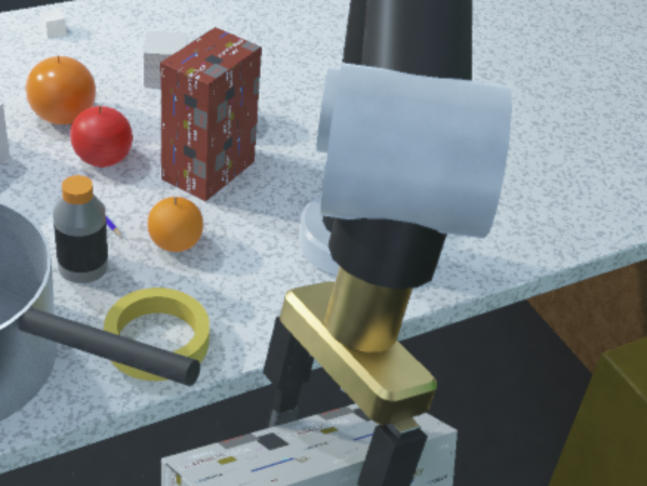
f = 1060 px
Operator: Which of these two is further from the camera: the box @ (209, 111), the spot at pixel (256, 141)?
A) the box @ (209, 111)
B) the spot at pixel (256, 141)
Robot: B
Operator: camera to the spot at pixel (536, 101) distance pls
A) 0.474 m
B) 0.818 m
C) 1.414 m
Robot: C
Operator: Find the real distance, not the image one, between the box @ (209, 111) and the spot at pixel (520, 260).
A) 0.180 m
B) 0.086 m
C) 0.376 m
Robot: C
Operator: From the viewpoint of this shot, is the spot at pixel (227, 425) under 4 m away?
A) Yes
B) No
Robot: A
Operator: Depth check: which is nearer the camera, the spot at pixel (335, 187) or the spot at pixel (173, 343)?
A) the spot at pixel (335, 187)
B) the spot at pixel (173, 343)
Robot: A
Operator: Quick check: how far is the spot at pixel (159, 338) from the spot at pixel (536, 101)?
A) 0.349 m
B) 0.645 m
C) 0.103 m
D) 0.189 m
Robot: B
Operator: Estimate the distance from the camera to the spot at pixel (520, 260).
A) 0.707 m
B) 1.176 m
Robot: B
